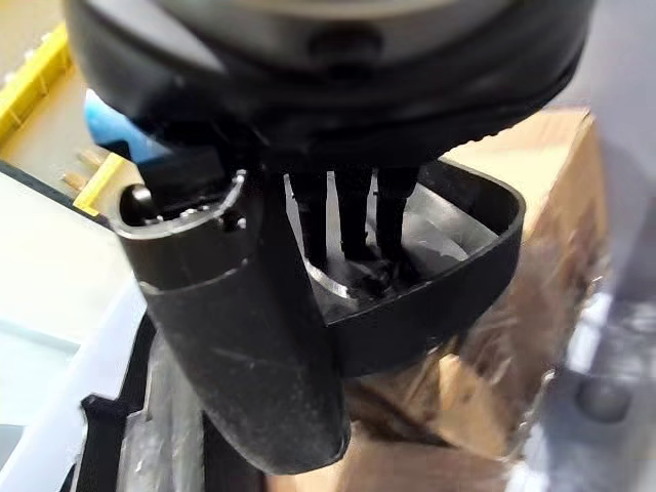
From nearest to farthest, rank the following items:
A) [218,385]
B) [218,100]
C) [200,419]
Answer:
[218,100] < [218,385] < [200,419]

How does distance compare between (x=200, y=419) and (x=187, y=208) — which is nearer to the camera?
(x=187, y=208)

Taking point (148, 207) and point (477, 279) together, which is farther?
point (477, 279)

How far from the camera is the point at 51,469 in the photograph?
11.65 inches

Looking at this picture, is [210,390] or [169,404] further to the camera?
[169,404]

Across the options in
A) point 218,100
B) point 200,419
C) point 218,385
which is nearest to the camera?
point 218,100

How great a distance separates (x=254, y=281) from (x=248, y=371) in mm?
24

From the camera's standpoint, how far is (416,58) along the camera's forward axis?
44mm

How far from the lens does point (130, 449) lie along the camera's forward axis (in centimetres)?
18.4

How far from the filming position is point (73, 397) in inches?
12.05

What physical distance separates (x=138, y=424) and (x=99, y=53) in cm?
21.2

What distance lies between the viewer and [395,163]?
66 mm

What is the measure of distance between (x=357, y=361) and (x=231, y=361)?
41 mm

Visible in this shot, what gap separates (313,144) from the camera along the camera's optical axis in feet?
0.192

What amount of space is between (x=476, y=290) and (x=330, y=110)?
0.080 m

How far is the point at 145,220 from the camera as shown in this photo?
65 millimetres

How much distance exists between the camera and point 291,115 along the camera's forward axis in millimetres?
52

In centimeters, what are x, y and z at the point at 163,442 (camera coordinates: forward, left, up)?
(16.5, 8.6, -9.9)

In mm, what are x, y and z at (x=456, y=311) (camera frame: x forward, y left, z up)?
(102, -43, -18)

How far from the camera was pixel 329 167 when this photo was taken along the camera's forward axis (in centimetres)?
6.5

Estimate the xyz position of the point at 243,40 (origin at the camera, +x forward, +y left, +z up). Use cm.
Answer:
(4.3, 1.1, 3.0)

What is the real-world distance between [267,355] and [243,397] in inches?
0.55

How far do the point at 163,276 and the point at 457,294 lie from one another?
0.083 m
